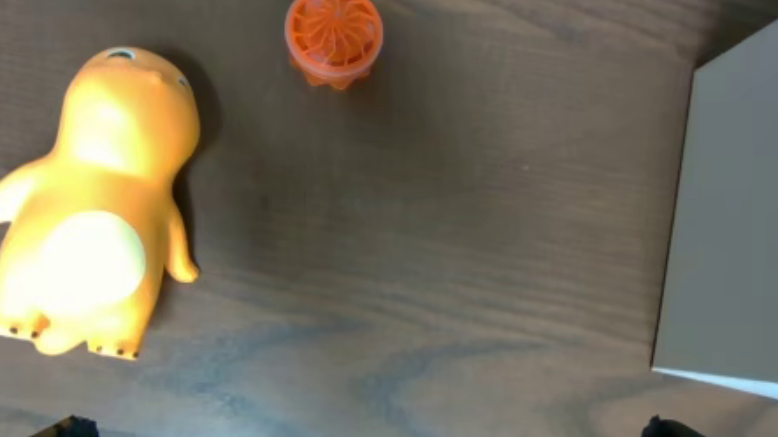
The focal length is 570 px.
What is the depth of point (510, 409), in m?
0.309
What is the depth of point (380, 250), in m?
0.310
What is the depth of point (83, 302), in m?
0.230
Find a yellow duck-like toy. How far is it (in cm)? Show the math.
Pixel: (97, 239)
Edges: (76, 344), (80, 70)
Size in the image = sqrt((80 - 76)^2 + (344 - 70)^2) = 274 px
True size: about 11.7 cm
Distance from the camera = focal length * true size / size in the image = 570 * 11.7 / 274 = 24.3 cm
